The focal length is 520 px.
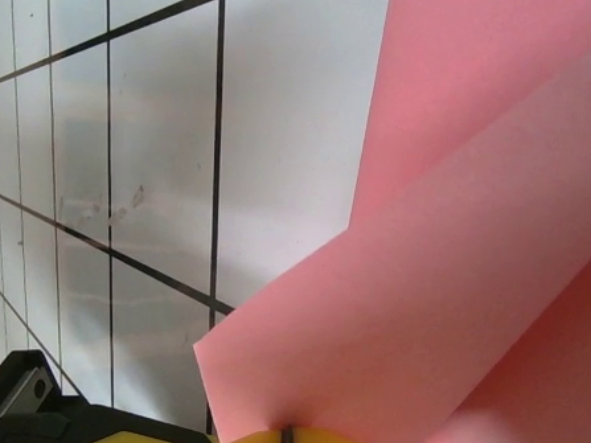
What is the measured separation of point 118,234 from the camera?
9.67 inches

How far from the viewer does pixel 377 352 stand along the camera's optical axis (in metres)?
0.091

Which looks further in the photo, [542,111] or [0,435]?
[0,435]

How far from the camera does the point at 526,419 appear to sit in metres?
0.093

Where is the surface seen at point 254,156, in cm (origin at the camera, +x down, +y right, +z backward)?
(-1.9, -1.2, -15.5)

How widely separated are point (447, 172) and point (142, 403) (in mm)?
198

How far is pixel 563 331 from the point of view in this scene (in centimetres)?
8.8

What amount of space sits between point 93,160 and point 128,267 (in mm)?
66

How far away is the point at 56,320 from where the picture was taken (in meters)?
0.346

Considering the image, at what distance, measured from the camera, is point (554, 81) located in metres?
0.081

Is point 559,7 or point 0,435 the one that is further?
point 0,435

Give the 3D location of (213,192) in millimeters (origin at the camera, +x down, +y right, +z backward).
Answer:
(-9, -27, -175)

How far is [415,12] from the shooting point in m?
0.110

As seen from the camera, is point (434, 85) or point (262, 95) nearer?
point (434, 85)

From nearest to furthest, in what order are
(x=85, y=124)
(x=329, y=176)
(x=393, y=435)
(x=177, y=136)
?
(x=393, y=435) < (x=329, y=176) < (x=177, y=136) < (x=85, y=124)

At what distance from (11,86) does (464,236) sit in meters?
0.423

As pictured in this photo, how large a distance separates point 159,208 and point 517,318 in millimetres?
152

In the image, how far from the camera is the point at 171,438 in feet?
0.468

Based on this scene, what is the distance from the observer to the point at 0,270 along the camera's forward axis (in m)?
0.502

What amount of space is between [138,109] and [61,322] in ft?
0.601

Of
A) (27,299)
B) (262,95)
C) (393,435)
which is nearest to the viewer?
(393,435)

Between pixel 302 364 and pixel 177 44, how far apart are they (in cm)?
13.9

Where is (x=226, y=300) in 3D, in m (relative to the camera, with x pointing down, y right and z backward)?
(0.026, -0.023, -0.171)
